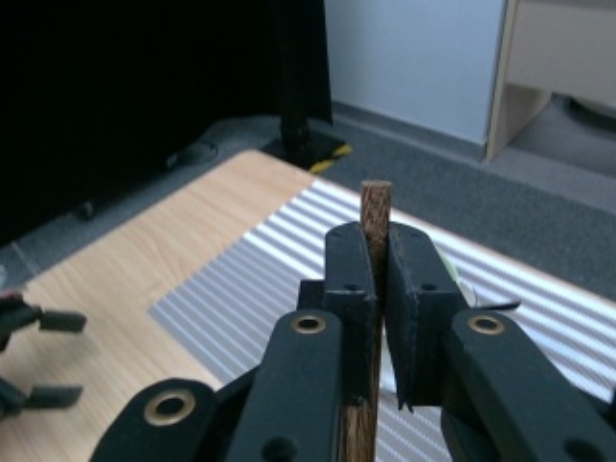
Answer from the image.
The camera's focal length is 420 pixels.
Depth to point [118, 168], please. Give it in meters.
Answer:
About 1.618 meters.
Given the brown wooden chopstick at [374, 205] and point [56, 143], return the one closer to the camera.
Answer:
The brown wooden chopstick at [374, 205].
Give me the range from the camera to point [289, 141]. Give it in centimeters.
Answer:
About 175.5 centimeters.
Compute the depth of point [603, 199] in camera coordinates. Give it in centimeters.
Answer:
About 133.5 centimeters.
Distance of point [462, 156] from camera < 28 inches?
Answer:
No.
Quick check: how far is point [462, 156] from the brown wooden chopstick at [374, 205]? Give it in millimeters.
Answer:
About 1683 millimeters.
